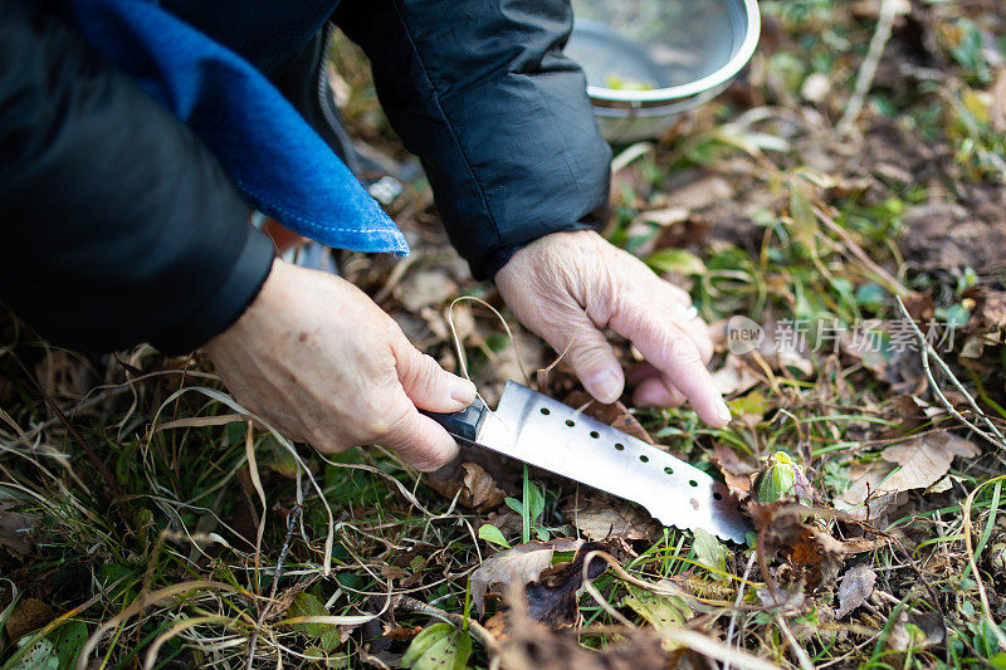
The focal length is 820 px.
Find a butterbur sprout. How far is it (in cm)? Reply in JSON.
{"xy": [782, 480], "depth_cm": 37.2}
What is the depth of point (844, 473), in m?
0.420
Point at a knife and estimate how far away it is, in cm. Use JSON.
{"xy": [599, 459], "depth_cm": 39.5}
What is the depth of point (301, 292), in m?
0.317
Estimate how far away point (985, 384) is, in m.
0.446
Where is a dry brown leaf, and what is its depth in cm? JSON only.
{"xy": [902, 475], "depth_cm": 40.7}
